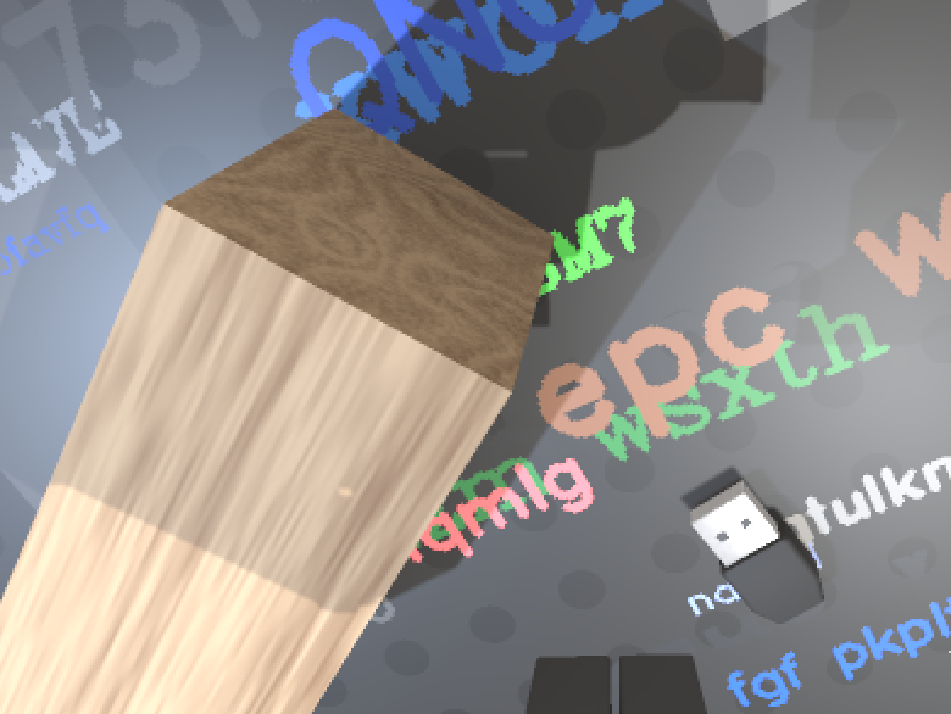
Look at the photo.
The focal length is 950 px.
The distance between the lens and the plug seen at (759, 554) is 0.177 metres.
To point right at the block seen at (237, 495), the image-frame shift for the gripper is up.
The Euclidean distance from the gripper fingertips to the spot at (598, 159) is 0.083 metres.
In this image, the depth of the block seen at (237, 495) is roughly 0.112 metres.
